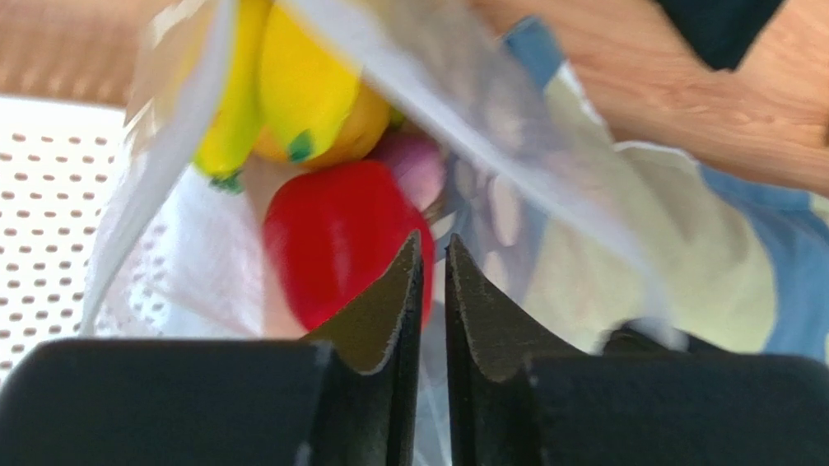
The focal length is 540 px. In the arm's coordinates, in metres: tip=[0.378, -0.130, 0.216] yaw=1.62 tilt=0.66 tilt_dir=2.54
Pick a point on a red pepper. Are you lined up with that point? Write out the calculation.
Red pepper: pixel (344, 217)
Where the gripper would land, going straight down: (293, 93)
Error right in the picture ≈ -0.002 m
Error up in the picture ≈ -0.034 m
Picture right, in the arm's axes = (cos(yaw), sin(yaw)) = (cos(1.62), sin(1.62)) = (-0.049, 0.999)
Picture up, in the arm's axes = (-sin(yaw), cos(yaw)) = (-0.999, -0.049)
Move = error right × picture right + error up × picture up = -0.002 × (-0.049, 0.999) + (-0.034) × (-0.999, -0.049) = (0.034, 0.000) m
New position = tip + move = (0.378, -0.130) + (0.034, 0.000) = (0.412, -0.130) m
Distance to move = √(0.034² + 0.000²) = 0.034 m
Lined up (within 0.02 m)? 0.034 ≥ 0.02, so no
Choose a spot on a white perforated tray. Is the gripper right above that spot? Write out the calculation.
White perforated tray: pixel (7, 156)
Where the gripper would land, going straight down: (293, 93)
Error right in the picture ≈ -0.148 m
Error up in the picture ≈ -0.019 m
Picture right, in the arm's axes = (cos(yaw), sin(yaw)) = (cos(1.62), sin(1.62)) = (-0.049, 0.999)
Picture up, in the arm's axes = (-sin(yaw), cos(yaw)) = (-0.999, -0.049)
Move = error right × picture right + error up × picture up = -0.148 × (-0.049, 0.999) + (-0.019) × (-0.999, -0.049) = (0.026, -0.147) m
New position = tip + move = (0.378, -0.130) + (0.026, -0.147) = (0.404, -0.277) m
Distance to move = √(0.026² + (-0.147)²) = 0.149 m
Lined up (within 0.02 m)? 0.149 ≥ 0.02, so no
